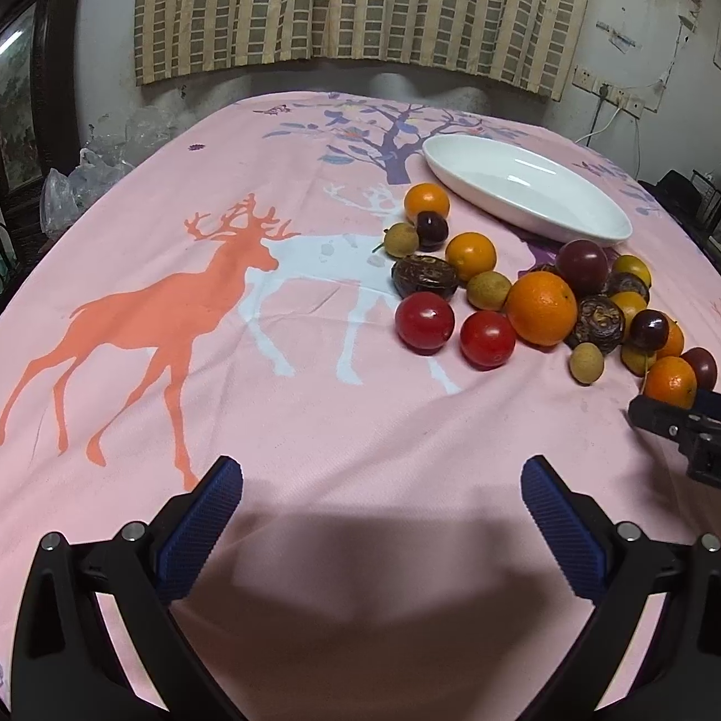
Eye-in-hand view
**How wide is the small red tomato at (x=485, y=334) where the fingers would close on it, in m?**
0.031

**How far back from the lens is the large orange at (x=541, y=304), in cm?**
17.5

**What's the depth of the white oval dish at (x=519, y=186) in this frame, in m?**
0.355

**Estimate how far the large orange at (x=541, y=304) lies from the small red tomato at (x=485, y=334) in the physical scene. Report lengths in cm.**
4.1

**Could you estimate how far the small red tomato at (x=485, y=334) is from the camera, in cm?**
17.1

